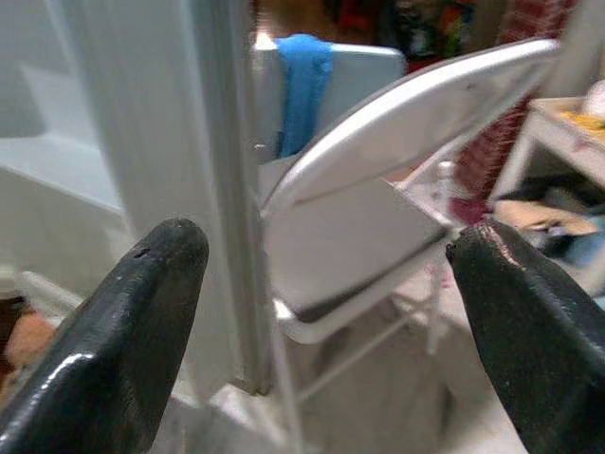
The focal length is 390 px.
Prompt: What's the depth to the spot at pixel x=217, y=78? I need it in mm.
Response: Roughly 288mm.

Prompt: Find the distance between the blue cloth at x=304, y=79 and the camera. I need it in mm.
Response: 745mm from the camera.

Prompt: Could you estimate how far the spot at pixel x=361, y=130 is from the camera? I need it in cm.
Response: About 31.2cm.

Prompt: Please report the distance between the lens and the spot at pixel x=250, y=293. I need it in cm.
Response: Its depth is about 46.1cm.

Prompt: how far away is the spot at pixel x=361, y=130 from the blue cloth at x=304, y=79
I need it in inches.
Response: Straight line: 19.0in.

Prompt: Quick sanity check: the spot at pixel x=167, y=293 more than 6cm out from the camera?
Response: yes

